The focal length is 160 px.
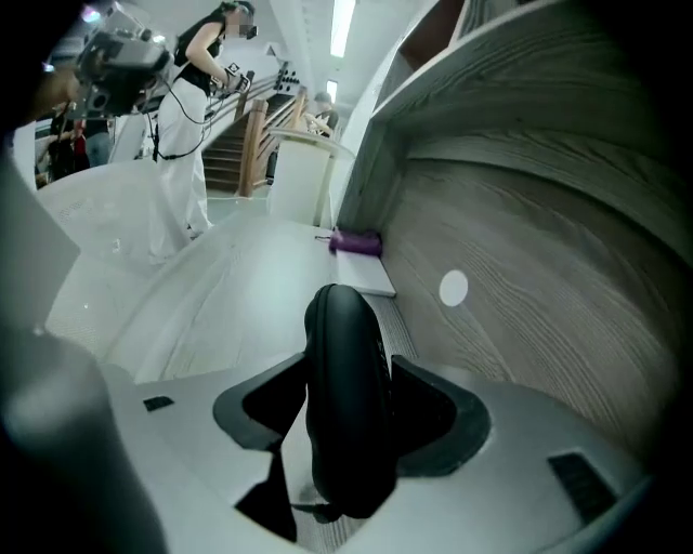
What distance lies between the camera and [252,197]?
7.053 feet

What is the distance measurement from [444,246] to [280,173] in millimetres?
947

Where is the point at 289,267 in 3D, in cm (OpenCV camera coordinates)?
(-11.5, -2.0, 31.9)

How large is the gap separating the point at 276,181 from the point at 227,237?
27.87 inches

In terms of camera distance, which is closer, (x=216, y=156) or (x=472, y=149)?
(x=472, y=149)

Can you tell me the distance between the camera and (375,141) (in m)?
0.323

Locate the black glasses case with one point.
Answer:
(345, 324)

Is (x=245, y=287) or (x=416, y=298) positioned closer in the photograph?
(x=245, y=287)

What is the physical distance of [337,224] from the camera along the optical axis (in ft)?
1.473

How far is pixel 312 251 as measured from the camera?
39.5 cm

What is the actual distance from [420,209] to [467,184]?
0.371 feet

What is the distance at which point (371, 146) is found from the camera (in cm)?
33.2

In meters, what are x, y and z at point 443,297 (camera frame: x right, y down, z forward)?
(0.140, 0.028, 0.217)

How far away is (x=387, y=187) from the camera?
39.8cm

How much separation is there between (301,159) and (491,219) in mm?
915

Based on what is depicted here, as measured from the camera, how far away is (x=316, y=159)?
2.518 feet

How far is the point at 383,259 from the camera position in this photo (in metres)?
0.427

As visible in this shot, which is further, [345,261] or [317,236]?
[317,236]
